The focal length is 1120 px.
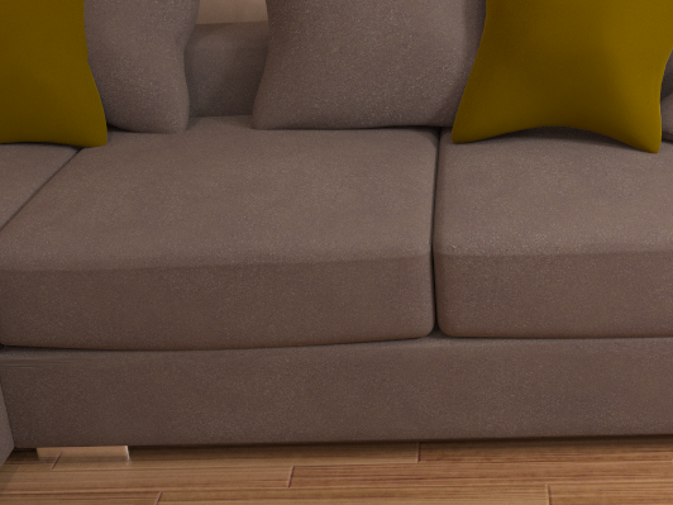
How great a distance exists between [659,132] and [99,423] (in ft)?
4.80

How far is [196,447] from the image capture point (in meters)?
2.71

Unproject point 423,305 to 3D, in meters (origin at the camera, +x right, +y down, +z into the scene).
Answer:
(0.19, 0.11, 2.41)

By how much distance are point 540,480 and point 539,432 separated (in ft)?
0.35

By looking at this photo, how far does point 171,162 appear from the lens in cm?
284

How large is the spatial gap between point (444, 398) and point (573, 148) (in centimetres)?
69

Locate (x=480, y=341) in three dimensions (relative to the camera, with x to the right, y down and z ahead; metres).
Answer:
(0.31, 0.19, 2.44)

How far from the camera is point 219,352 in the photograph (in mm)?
2512

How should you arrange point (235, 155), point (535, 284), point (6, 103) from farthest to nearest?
point (6, 103) > point (235, 155) > point (535, 284)

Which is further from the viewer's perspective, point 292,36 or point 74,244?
point 292,36

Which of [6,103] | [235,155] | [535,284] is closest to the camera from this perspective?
[535,284]

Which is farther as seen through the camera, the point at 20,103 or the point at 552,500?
the point at 20,103

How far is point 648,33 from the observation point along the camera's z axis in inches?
102

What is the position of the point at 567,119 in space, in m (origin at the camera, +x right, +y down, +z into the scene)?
(0.56, -0.32, 2.70)

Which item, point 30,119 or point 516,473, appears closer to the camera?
point 516,473

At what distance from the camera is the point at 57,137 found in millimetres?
3093

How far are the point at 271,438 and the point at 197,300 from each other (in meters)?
0.38

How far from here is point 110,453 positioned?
8.83 feet

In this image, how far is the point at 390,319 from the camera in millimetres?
2425

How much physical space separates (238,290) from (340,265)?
231 mm

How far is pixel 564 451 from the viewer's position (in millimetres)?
2552

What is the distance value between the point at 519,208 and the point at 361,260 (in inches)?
14.5

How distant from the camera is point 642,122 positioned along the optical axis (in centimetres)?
259
